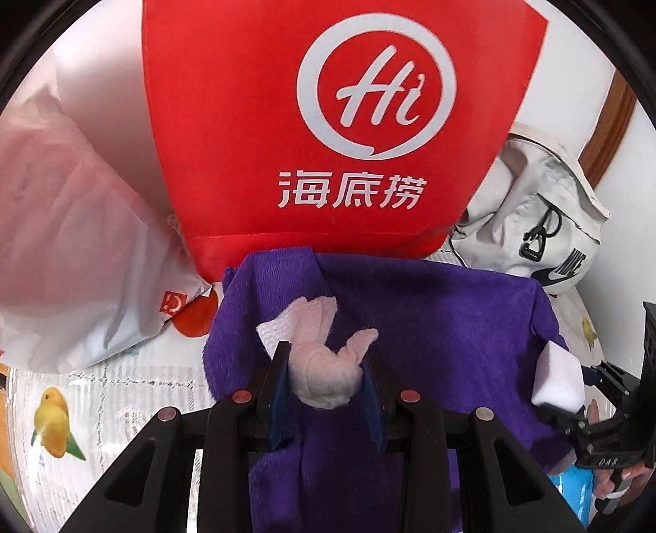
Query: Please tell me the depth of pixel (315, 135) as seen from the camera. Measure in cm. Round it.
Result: 11 cm
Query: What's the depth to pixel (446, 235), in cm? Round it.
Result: 21 cm
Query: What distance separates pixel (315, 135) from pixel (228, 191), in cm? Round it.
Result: 6 cm
